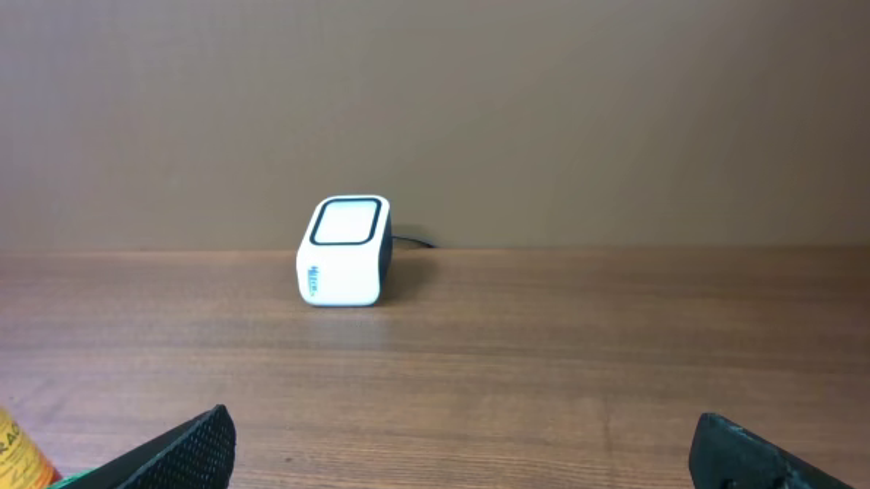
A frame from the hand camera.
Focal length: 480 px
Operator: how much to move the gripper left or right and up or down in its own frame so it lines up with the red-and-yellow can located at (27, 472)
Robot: left by 9.5 in / down by 5.6 in
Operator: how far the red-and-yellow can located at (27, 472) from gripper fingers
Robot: 12.0 in
